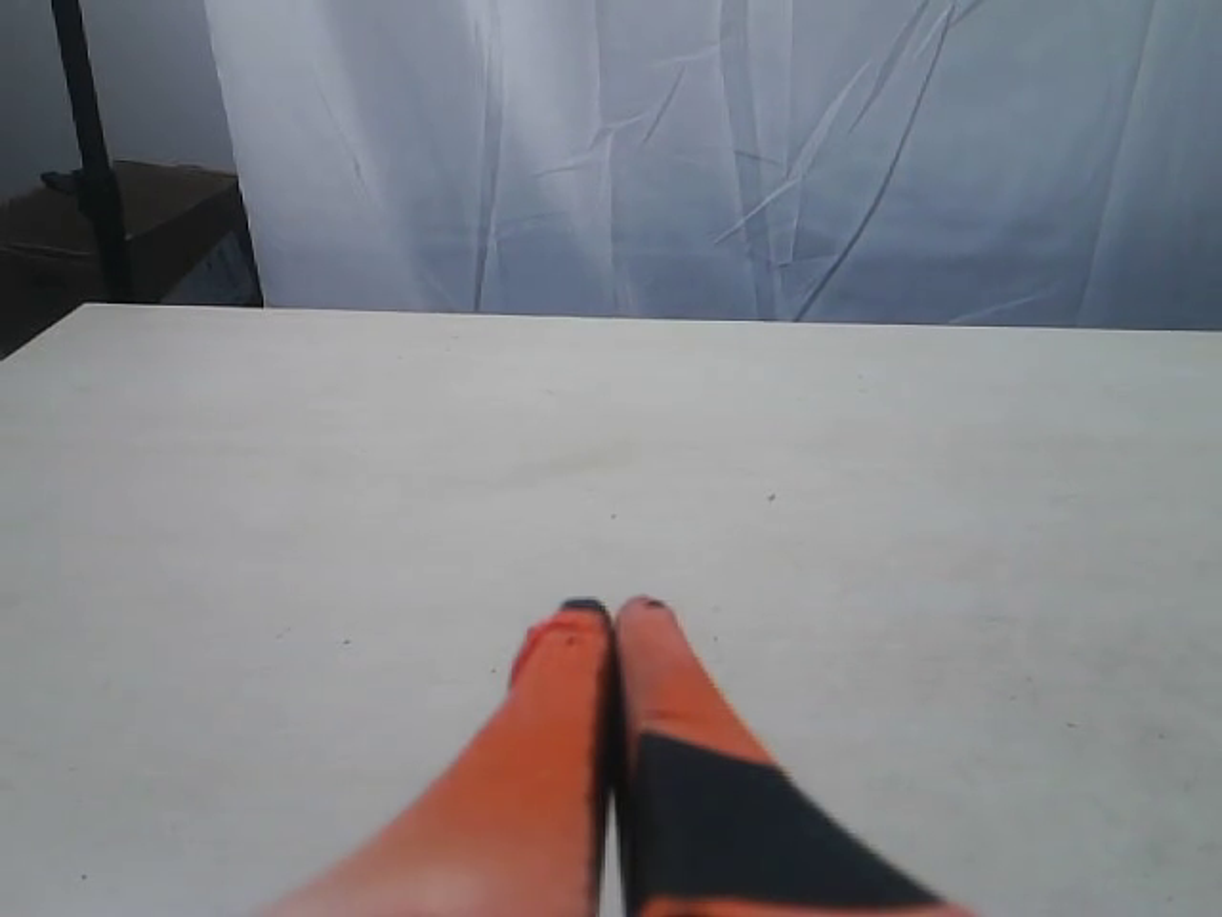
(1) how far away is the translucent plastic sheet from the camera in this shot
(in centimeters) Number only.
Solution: 76.8
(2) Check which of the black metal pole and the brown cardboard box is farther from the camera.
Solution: brown cardboard box
